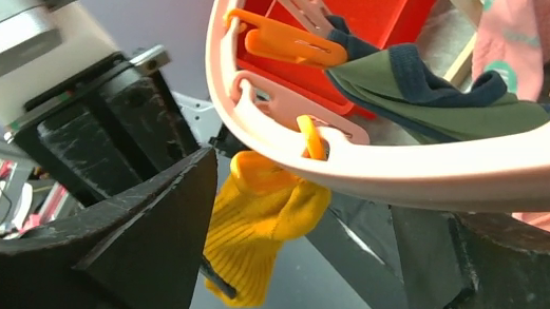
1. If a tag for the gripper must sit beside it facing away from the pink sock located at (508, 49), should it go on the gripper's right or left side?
left
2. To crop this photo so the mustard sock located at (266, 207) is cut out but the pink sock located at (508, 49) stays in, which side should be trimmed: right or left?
left
